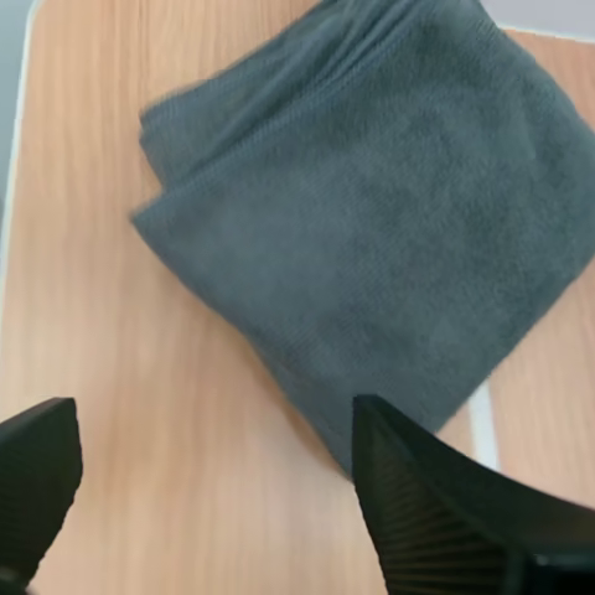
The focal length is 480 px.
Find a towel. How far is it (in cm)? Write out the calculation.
Position in the image: (394, 236)
Edges: (254, 52), (512, 347)
Apparent size = sqrt((512 - 254)^2 + (347 - 52)^2) = 392 px
Real size: about 20.3 cm
Depth = focal length * real size / apparent size = 480 * 20.3 / 392 = 24.9 cm
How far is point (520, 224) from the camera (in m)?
0.253
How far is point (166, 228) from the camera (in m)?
0.225
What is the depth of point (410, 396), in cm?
22.7
